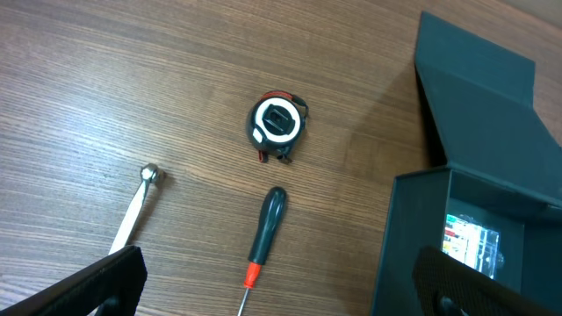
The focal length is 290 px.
Query: Depth estimate for the rounded dark handle, please.
A. 6.5 inches
B. 10.9 inches
Result: B
